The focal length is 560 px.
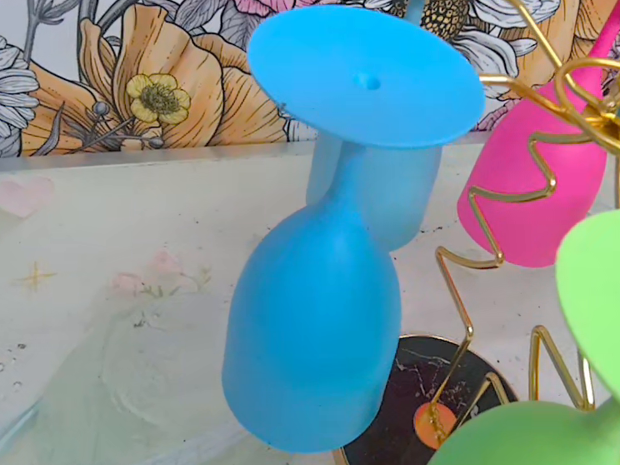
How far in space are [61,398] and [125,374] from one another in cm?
4.4

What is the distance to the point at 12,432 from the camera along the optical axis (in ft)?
1.325

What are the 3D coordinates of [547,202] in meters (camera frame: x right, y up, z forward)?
(0.148, 0.018, 0.334)

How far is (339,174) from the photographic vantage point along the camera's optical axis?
20.7 centimetres

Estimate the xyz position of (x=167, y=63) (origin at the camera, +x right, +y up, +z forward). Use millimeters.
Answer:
(-134, 153, 576)

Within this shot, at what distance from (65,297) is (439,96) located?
394 millimetres

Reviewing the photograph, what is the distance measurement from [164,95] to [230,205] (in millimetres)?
128

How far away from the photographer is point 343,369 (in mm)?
232

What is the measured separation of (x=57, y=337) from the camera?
455mm

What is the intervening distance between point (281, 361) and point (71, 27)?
0.419m

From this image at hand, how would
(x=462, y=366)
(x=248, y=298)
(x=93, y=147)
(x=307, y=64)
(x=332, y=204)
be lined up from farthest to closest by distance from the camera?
(x=93, y=147) > (x=462, y=366) > (x=248, y=298) > (x=332, y=204) > (x=307, y=64)

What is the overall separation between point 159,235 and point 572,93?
1.295 ft

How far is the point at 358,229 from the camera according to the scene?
21.9cm

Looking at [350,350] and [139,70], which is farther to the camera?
[139,70]

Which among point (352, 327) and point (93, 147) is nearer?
point (352, 327)

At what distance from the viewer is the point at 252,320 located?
0.780 ft

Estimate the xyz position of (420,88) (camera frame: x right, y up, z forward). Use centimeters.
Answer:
(3.6, 4.3, 17.9)

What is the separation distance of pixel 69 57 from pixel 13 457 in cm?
32.9

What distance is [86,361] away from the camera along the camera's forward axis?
1.457ft

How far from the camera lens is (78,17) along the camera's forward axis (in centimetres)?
52.8

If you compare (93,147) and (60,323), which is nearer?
(60,323)

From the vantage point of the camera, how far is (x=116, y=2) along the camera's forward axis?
0.526m

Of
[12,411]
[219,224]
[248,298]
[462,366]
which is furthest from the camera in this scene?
[219,224]
